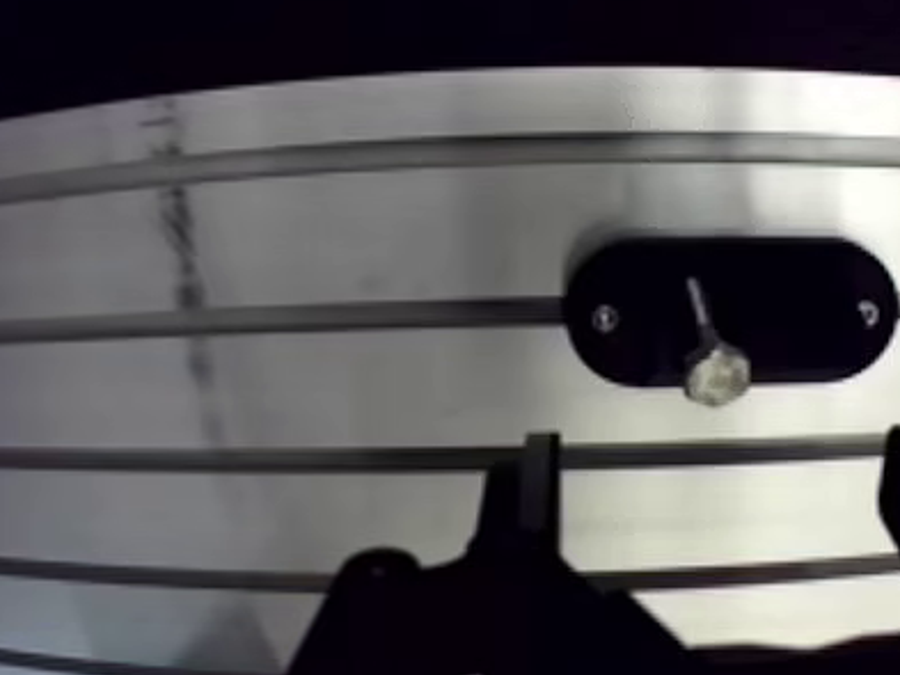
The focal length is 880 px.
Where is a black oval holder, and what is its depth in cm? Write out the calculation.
Pixel: (800, 291)
Opposite edges: (564, 311), (898, 311)
Size in pixels = 898 - 564 = 334 px
Actual size ≈ 10.5 cm
Distance = focal length · actual size / size in pixels = 880 · 10.5 / 334 = 27.7 cm
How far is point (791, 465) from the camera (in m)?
0.292
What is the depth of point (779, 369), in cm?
26.5
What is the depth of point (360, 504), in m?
0.293
